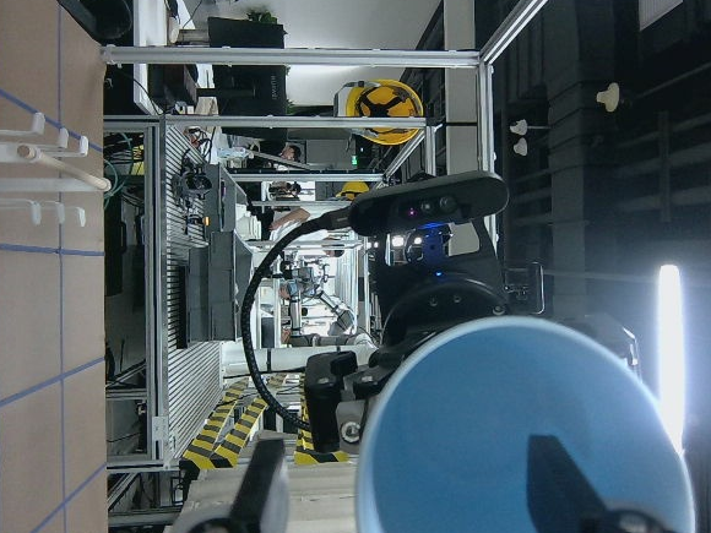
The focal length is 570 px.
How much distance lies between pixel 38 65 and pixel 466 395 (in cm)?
107.7

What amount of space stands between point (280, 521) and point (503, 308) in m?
0.158

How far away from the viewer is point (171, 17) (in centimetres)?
230.1

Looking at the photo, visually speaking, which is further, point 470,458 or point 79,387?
point 79,387

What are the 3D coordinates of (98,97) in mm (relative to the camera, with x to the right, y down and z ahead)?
(-560, -369, 1255)

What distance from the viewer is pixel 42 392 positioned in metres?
0.989

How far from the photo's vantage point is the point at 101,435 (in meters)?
1.232

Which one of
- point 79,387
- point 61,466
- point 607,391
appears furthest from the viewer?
point 79,387

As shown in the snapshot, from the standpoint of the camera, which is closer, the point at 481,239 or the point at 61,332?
the point at 481,239

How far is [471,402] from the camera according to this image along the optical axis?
0.184m

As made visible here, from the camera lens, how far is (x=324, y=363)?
0.817 ft

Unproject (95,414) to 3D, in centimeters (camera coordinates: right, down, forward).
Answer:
(-54.0, 30.8, 120.5)

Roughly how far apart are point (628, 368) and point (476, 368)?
0.148ft

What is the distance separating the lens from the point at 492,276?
279 millimetres

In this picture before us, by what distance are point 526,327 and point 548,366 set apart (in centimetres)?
1.6

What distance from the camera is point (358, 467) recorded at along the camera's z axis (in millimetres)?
161

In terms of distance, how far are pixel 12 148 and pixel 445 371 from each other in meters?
0.590

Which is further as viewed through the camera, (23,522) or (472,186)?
(23,522)

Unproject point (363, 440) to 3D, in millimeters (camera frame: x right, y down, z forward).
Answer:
(2, 50, 167)

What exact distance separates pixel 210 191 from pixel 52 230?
128.1 centimetres

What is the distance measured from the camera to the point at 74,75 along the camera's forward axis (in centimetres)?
113.5

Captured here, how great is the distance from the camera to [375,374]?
9.00 inches

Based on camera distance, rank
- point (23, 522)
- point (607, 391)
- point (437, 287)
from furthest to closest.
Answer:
point (23, 522)
point (437, 287)
point (607, 391)
